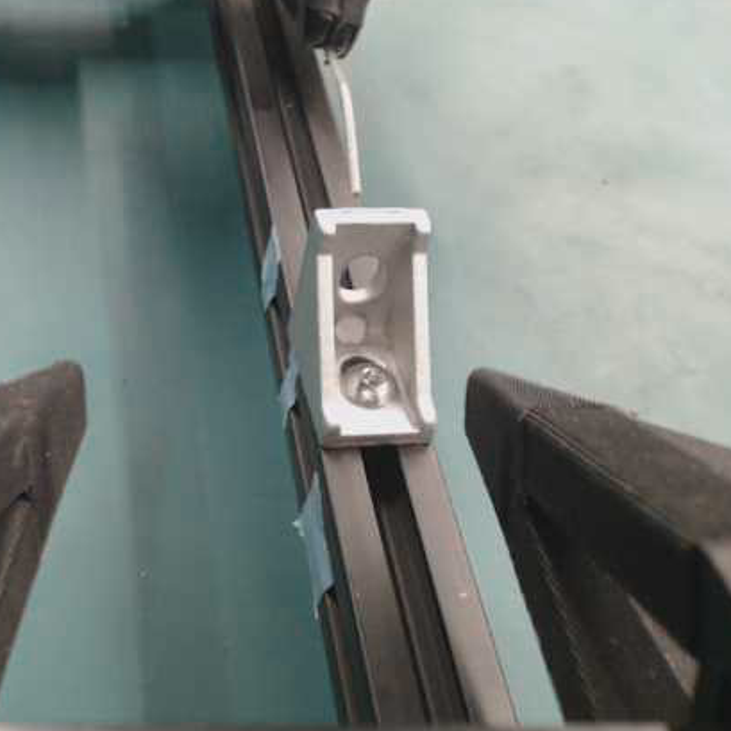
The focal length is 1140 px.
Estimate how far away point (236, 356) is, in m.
0.247
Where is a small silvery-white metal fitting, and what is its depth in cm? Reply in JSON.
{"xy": [360, 322], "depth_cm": 19.4}
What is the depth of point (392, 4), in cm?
36.9
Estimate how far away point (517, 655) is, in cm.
20.2
